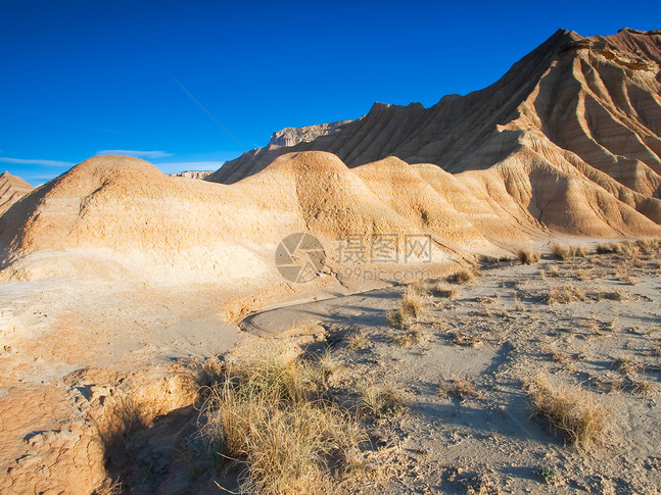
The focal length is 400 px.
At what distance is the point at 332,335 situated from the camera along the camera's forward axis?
8009 millimetres

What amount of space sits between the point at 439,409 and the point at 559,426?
49.9 inches

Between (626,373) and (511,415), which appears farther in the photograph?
(626,373)

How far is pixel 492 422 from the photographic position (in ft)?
13.8

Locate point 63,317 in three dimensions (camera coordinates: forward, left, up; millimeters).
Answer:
(7375, 4751, -1272)

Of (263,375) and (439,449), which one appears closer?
(439,449)

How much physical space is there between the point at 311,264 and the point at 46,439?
9.18 metres

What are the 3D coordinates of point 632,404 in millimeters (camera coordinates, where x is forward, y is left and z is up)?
(4273, -3450, -1793)

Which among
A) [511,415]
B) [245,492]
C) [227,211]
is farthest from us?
[227,211]

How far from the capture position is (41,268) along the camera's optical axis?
8.84 metres

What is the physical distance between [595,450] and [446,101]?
2271 inches

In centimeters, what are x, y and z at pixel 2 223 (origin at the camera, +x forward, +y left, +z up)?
(1101, 859, 63)

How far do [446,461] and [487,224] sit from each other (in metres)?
19.4

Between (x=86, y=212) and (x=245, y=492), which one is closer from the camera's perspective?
(x=245, y=492)

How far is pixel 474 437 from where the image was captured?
3.95 m

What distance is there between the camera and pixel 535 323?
24.2 ft

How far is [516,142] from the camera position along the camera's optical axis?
33464 mm

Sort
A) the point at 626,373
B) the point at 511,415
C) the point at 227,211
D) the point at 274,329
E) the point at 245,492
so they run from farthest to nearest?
the point at 227,211, the point at 274,329, the point at 626,373, the point at 511,415, the point at 245,492

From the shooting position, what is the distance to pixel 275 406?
4530 mm

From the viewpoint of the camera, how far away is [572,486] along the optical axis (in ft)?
10.3

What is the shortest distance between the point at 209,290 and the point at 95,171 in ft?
17.6

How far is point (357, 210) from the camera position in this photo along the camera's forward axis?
1516cm

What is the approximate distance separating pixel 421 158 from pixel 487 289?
117 ft
